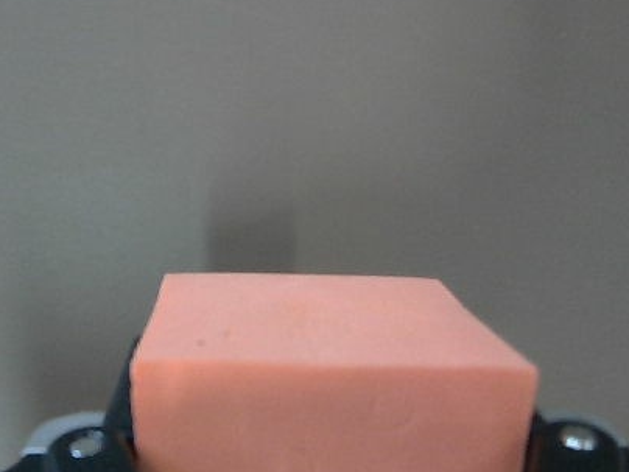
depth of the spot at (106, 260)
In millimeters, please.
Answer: 198 mm
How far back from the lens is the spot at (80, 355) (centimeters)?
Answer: 20.2 cm
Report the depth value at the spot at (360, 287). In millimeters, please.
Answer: 161 mm
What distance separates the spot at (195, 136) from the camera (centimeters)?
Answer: 19.3 cm
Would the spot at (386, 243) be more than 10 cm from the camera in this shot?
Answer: yep
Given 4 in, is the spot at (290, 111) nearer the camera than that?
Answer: nope
